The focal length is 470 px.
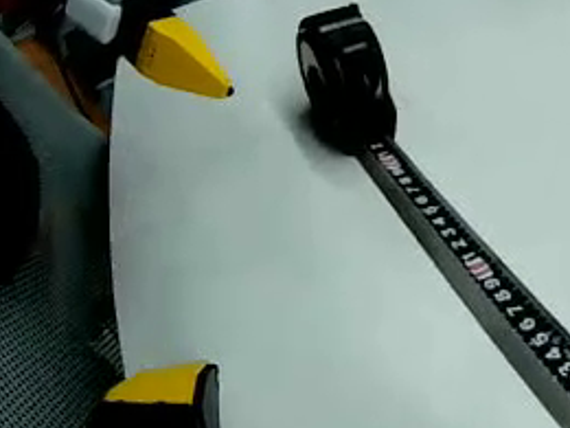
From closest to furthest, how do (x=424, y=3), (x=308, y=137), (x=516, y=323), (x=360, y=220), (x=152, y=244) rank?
(x=516, y=323), (x=360, y=220), (x=152, y=244), (x=308, y=137), (x=424, y=3)

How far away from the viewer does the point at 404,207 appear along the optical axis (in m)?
0.266

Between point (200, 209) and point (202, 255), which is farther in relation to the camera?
point (200, 209)

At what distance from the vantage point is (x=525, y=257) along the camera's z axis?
0.743 ft

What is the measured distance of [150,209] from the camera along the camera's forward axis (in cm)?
32.7

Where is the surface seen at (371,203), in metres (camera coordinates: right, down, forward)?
(0.053, -0.007, 0.282)

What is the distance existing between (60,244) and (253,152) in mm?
163

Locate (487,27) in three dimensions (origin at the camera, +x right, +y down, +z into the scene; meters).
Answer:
(0.194, -0.184, 0.398)

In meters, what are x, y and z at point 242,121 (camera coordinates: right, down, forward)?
(-0.036, -0.072, 0.373)

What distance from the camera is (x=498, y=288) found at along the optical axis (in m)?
0.210

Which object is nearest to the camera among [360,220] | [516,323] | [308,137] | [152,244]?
[516,323]

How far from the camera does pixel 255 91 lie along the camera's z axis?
0.400 m

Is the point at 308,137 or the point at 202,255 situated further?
the point at 308,137

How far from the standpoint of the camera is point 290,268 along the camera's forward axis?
0.264m

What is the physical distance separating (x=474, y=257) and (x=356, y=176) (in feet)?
0.333

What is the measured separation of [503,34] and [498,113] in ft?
0.440

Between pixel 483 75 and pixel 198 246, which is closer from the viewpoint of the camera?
pixel 198 246

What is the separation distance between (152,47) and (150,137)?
0.667 ft

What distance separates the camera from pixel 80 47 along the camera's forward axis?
0.205 metres

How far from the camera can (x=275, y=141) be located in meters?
0.345

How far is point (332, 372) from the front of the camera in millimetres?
216

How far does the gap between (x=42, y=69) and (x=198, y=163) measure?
80.2 cm

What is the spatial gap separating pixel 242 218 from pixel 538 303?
0.183m
